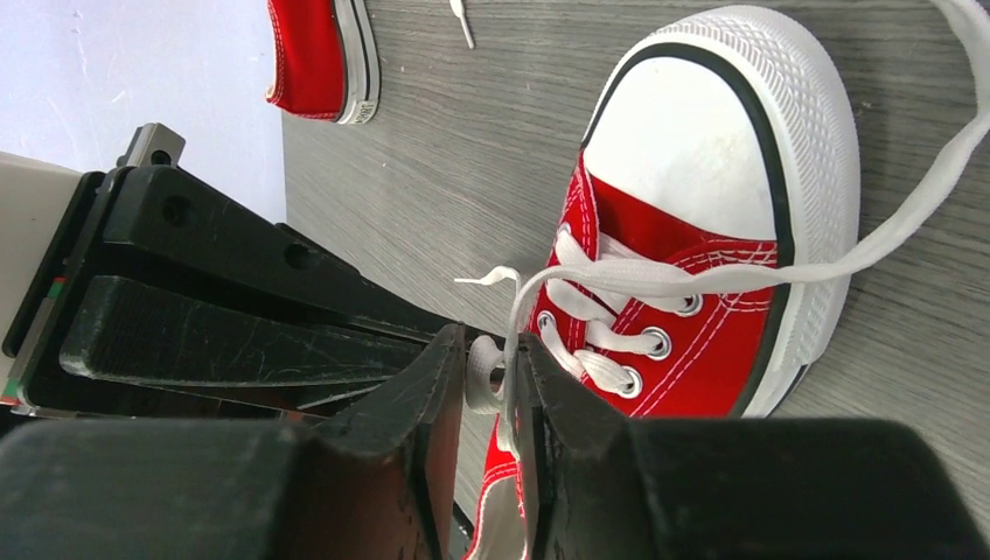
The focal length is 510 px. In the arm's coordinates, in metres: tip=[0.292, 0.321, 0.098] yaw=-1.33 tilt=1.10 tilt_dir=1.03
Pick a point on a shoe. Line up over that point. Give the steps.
Shoe: at (325, 88)
Spot straight below the gripper: (571, 320)
Error right in the picture ≈ -0.238 m
Error up in the picture ≈ 0.104 m
Picture right, in the arm's axes = (cos(yaw), sin(yaw)) = (cos(-1.33), sin(-1.33)) = (0.238, -0.971)
Picture up, in the arm's axes = (-sin(yaw), cos(yaw)) = (0.971, 0.238)
Move = error right · picture right + error up · picture up = -0.238 · (0.238, -0.971) + 0.104 · (0.971, 0.238) = (0.044, 0.256) m
New position = tip + move = (0.292, 0.321) + (0.044, 0.256) = (0.336, 0.577) m
Length of the move = √(0.044² + 0.256²) = 0.260 m
Already lined up (within 0.02 m)? 0.260 ≥ 0.02, so no
